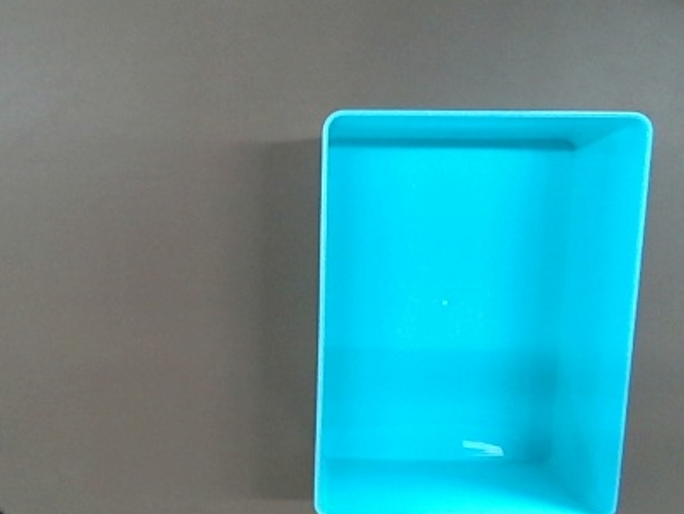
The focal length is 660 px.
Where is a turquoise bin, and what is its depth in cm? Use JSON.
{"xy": [480, 232], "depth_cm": 58.9}
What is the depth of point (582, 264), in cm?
57.0
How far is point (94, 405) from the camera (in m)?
0.618
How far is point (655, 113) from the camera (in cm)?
57.1
